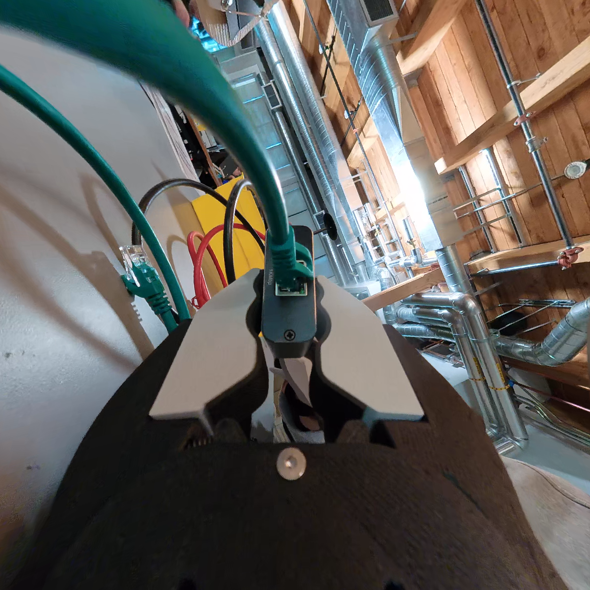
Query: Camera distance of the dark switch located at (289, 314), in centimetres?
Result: 10.0 cm from the camera.
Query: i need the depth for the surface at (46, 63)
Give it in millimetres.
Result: The surface at (46, 63) sits about 148 mm away.
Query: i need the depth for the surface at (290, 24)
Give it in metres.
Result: Roughly 4.707 m.
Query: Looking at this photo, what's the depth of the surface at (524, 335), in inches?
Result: Maybe 113.3 in.
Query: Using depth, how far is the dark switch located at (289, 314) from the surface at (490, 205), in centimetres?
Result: 348.7 cm or so.
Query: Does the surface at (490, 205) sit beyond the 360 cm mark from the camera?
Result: no
